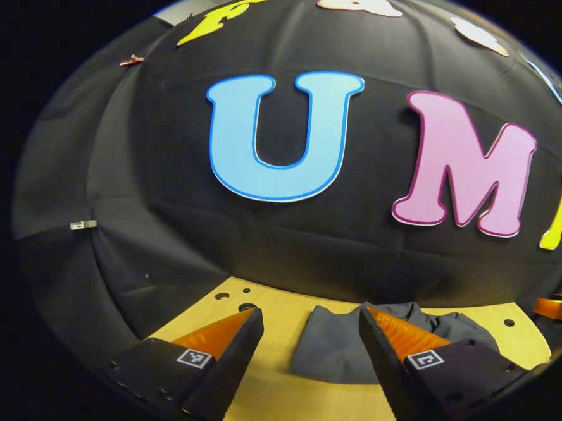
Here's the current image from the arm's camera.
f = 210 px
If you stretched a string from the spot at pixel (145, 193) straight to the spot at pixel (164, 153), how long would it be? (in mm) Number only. 178
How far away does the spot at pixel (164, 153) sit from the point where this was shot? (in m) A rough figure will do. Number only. 0.49
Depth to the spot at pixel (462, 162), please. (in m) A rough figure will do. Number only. 0.25
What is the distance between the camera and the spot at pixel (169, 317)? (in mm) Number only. 595
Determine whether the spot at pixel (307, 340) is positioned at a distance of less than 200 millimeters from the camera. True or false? false
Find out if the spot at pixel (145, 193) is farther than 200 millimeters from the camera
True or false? true
